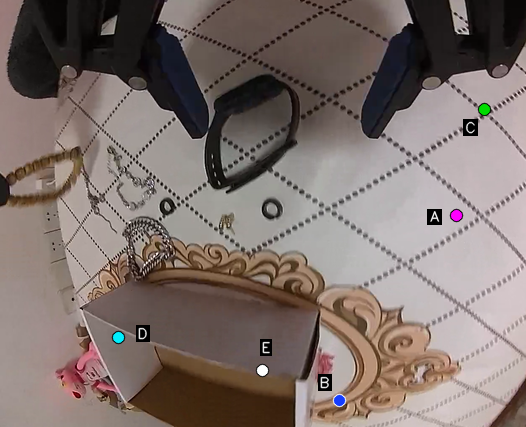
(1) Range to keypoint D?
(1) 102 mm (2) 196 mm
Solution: 2
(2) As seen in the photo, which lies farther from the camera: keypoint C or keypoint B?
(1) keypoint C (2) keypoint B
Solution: 2
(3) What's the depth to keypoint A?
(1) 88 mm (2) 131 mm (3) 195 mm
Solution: 2
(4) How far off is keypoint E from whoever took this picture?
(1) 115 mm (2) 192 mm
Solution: 1
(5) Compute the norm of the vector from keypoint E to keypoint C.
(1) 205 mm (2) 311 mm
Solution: 1
